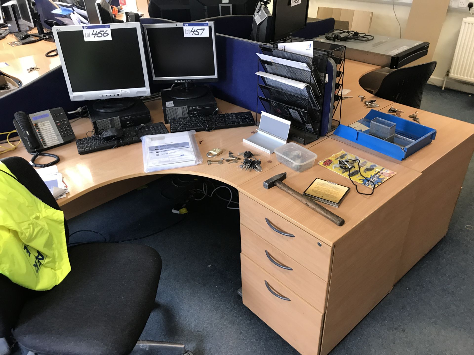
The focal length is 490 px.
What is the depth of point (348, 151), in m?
1.883
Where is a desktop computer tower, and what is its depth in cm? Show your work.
Position in the image: (119, 117)
Edges: (90, 119), (149, 114)
Size in the image = √((149 − 90)² + (119 − 114)²) = 59 px
Actual size ≈ 26.0 cm
Depth = focal length × actual size / size in the image = 490 × 26.0 / 59 = 215.9 cm
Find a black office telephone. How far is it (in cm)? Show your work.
Position in the image: (43, 132)
Edges: (17, 131), (73, 132)
Size in the image = √((73 − 17)² + (132 − 131)²) = 56 px
Actual size ≈ 23.0 cm
Depth = focal length × actual size / size in the image = 490 × 23.0 / 56 = 201.2 cm
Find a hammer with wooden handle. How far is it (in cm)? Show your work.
Position in the image: (302, 198)
Edges: (269, 178), (343, 224)
Size in the image = √((343 − 269)² + (224 − 178)²) = 87 px
Actual size ≈ 29.0 cm
Depth = focal length × actual size / size in the image = 490 × 29.0 / 87 = 163.3 cm
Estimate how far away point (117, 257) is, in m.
1.738
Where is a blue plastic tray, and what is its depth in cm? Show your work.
Position in the image: (386, 146)
Edges: (334, 131), (433, 138)
Size in the image = √((433 − 334)² + (138 − 131)²) = 99 px
Actual size ≈ 39.0 cm
Depth = focal length × actual size / size in the image = 490 × 39.0 / 99 = 193.0 cm
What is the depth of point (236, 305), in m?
2.061
